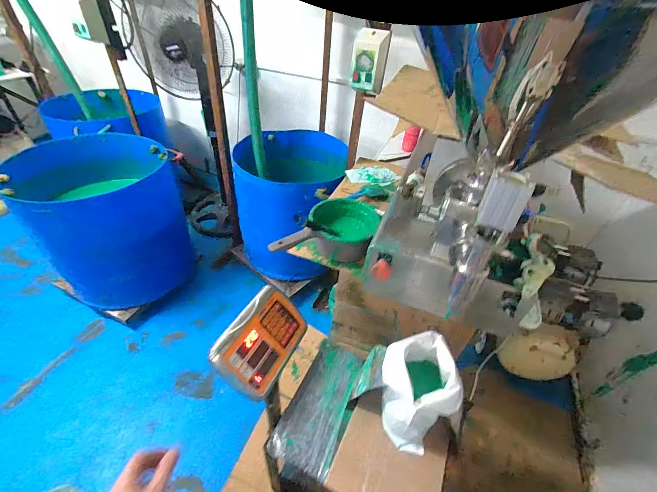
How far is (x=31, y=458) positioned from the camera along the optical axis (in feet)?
3.42

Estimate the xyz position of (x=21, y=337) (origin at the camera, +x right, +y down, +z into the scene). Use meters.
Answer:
(-1.361, 0.404, 1.331)

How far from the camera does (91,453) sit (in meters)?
1.06

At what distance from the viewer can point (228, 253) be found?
173.8 cm

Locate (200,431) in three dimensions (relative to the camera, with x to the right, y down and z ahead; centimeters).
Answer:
(-47.9, 69.2, 112.3)

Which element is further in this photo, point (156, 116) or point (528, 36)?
point (156, 116)

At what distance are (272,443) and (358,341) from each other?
0.53 meters

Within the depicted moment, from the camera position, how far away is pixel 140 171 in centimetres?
159.4

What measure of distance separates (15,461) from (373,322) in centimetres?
131.3

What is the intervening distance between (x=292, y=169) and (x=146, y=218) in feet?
2.49

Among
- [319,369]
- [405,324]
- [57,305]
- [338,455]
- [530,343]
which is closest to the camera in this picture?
[338,455]

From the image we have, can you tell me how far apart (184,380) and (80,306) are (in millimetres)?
746

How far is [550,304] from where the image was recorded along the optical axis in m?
1.15

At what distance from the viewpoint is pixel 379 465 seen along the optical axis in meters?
0.65

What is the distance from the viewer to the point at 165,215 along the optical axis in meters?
1.49

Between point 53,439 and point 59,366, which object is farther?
point 59,366

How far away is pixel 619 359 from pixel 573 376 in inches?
10.37

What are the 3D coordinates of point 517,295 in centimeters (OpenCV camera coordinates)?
(36.1, 9.5, 57.3)

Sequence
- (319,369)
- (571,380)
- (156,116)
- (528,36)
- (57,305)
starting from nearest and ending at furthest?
(528,36) → (319,369) → (571,380) → (57,305) → (156,116)

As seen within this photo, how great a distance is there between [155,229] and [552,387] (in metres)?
1.94

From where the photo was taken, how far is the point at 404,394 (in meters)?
0.58

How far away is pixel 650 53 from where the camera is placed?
312 mm

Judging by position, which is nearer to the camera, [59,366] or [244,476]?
[244,476]
